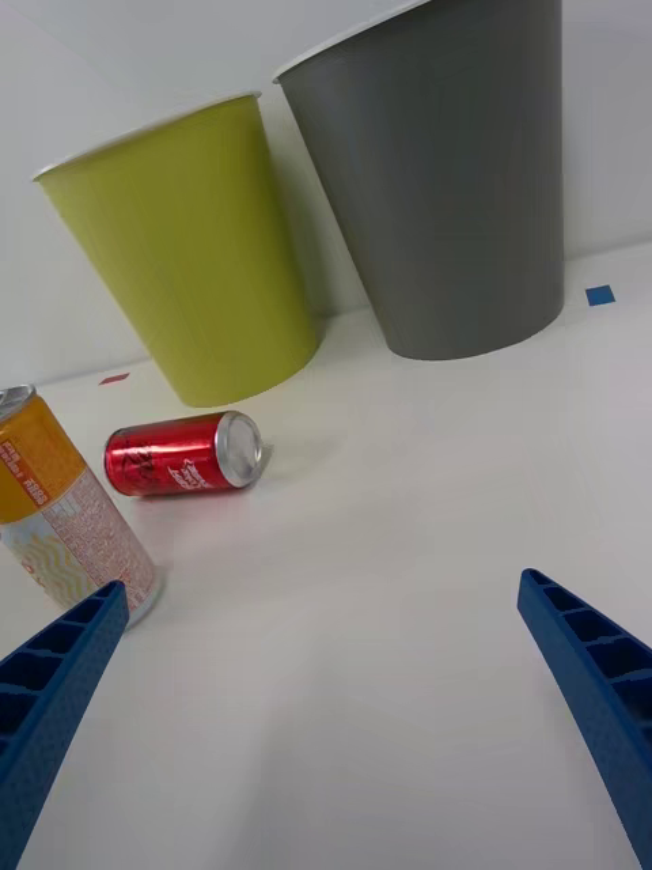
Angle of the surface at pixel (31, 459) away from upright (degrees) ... 0
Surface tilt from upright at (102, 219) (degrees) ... 12
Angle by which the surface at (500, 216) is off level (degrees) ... 85
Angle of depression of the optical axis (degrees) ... 29
